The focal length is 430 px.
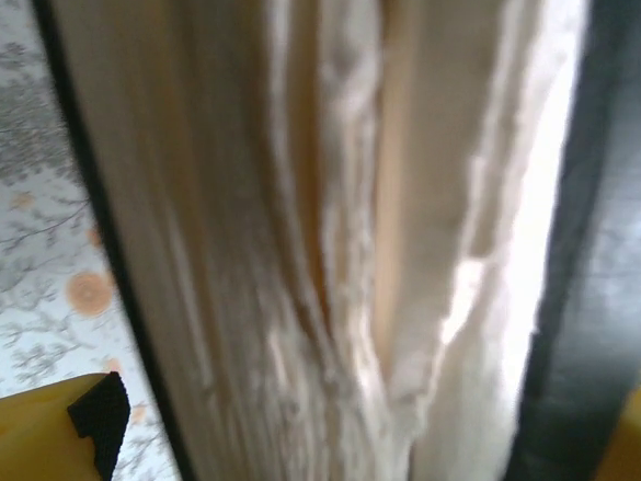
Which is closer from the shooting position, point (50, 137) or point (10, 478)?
point (10, 478)

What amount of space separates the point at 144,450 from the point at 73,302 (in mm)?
140

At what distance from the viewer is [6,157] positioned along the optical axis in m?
0.34

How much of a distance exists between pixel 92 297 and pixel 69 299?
2.1cm

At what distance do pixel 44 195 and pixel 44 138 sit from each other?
5.5cm

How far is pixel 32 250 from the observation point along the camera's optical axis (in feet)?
1.11

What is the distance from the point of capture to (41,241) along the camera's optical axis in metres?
0.34

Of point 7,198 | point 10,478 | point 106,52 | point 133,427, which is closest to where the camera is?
point 106,52

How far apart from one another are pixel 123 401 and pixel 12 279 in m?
0.29

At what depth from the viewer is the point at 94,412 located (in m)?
0.09

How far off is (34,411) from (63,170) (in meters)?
0.37

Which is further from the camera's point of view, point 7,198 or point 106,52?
point 7,198

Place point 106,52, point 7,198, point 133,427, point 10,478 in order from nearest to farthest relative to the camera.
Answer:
1. point 106,52
2. point 10,478
3. point 7,198
4. point 133,427

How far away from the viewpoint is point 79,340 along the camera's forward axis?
0.35 metres

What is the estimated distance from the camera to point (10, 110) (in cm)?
35.6

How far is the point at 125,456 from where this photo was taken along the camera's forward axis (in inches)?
13.87

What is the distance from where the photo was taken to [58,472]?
0.244 ft

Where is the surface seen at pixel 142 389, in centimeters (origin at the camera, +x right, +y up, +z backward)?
(-16.0, -13.4, -38.5)

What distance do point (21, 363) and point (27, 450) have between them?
300mm

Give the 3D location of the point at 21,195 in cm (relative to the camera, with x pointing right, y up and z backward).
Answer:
(-24.1, 3.6, -34.4)

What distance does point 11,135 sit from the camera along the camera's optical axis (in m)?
0.35

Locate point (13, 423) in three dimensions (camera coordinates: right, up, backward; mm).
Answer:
(-52, -31, -72)
